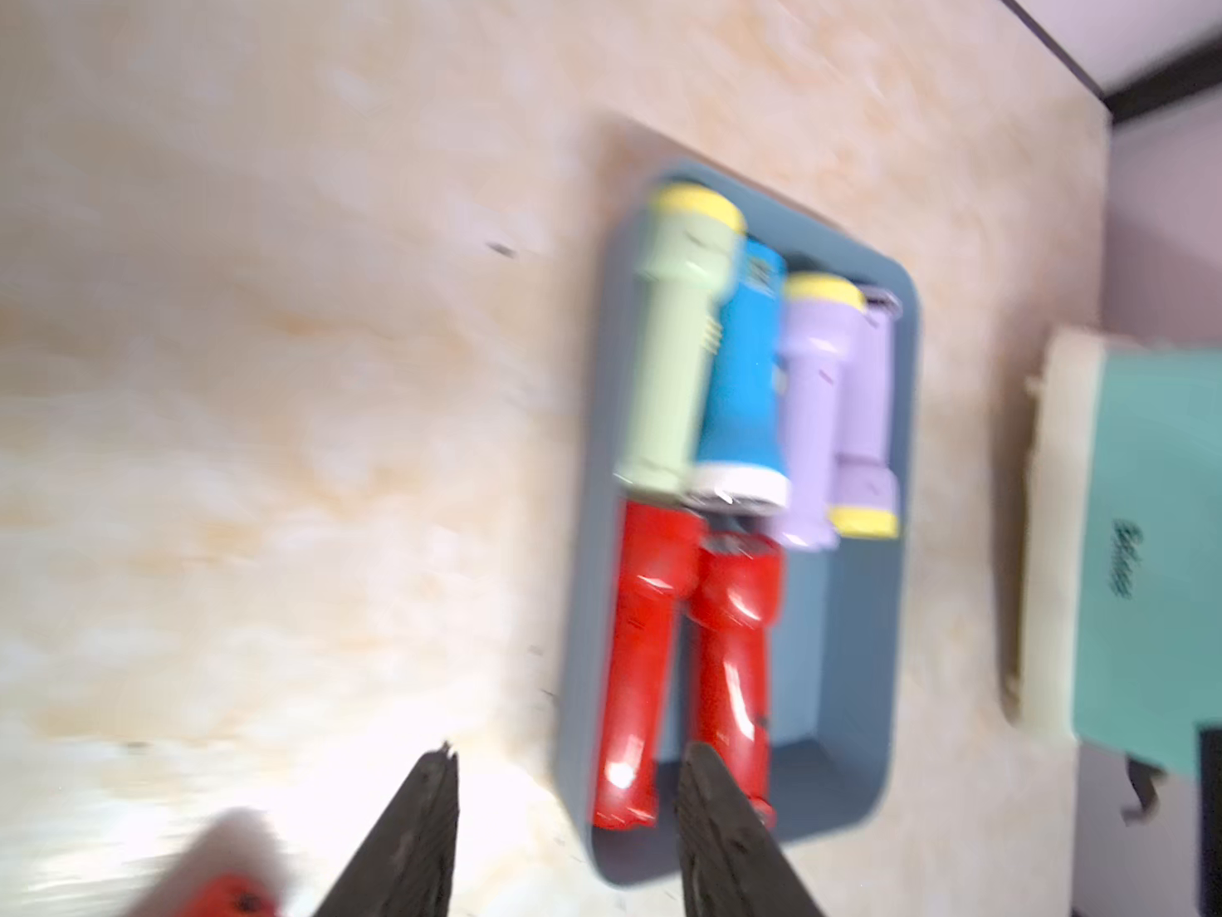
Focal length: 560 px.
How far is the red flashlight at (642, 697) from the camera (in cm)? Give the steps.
True size: about 11.8 cm
Edge pixels: (627, 828), (666, 508)
Apparent size = sqrt((666 - 627)^2 + (828 - 508)^2) = 322 px
Depth = focal length * true size / apparent size = 560 * 11.8 / 322 = 20.5 cm
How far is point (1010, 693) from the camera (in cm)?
42.6
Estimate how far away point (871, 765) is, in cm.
29.0
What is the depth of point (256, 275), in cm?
18.8
